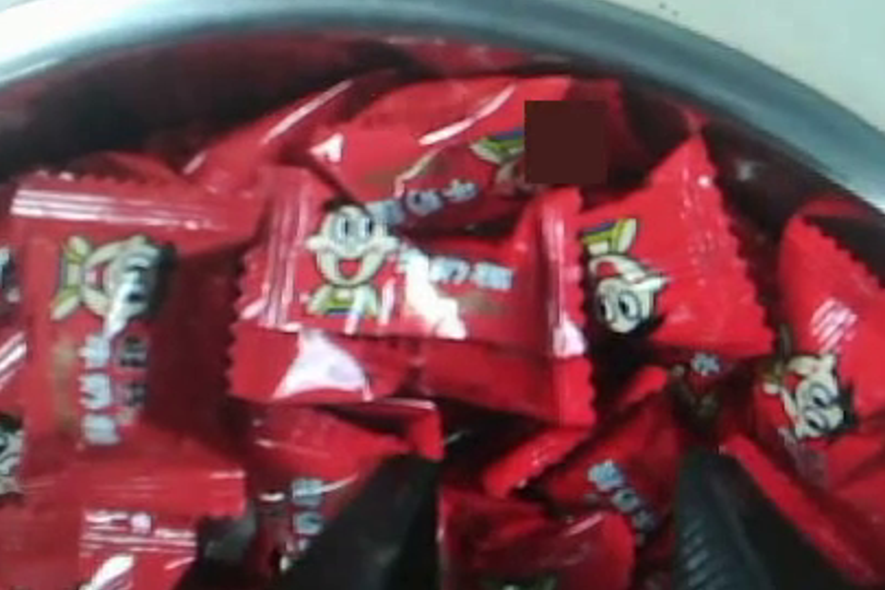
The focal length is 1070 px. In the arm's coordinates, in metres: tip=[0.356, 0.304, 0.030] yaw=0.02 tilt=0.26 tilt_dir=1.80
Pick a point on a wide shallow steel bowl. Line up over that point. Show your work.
Wide shallow steel bowl: at (88, 68)
Going straight down, the gripper lands at: (566, 460)
Offset right in the image ≈ -0.059 m
Offset up in the image ≈ 0.050 m
Image right, in the arm's axes = (cos(yaw), sin(yaw)) = (cos(0.02), sin(0.02)) = (1.000, 0.020)
Image up, in the arm's axes = (-sin(yaw), cos(yaw)) = (-0.020, 1.000)
Move = offset right × image right + offset up × image up = -0.059 × (1.000, 0.020) + 0.050 × (-0.020, 1.000) = (-0.060, 0.049) m
New position = tip + move = (0.356, 0.304) + (-0.060, 0.049) = (0.296, 0.353) m
Distance to move = √((-0.060)² + 0.049²) = 0.077 m
Already lined up (within 0.02 m)? 0.077 ≥ 0.02, so no
